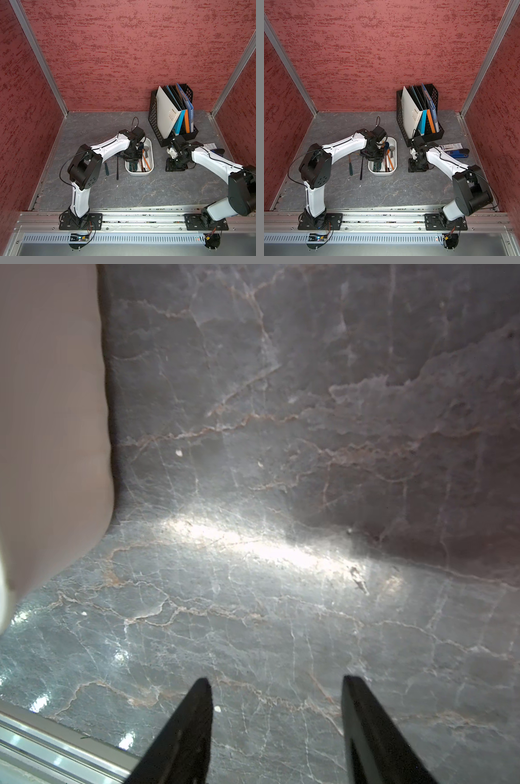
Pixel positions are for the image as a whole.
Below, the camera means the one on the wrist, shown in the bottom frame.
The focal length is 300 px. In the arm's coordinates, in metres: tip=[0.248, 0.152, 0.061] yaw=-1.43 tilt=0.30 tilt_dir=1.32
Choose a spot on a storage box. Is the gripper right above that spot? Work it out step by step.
Storage box: pixel (40, 450)
Where the gripper would land: (309, 601)
Offset right in the image ≈ -0.085 m
Offset up in the image ≈ 0.069 m
Image right, in the arm's axes = (cos(yaw), sin(yaw)) = (cos(-1.43), sin(-1.43)) = (0.140, -0.990)
Image up, in the arm's axes = (-sin(yaw), cos(yaw)) = (0.990, 0.140)
Move = offset right × image right + offset up × image up = -0.085 × (0.140, -0.990) + 0.069 × (0.990, 0.140) = (0.056, 0.094) m
New position = tip + move = (0.248, 0.152) + (0.056, 0.094) = (0.304, 0.246) m
Length of the move = √(0.056² + 0.094²) = 0.109 m
Lined up (within 0.02 m)? 0.109 ≥ 0.02, so no
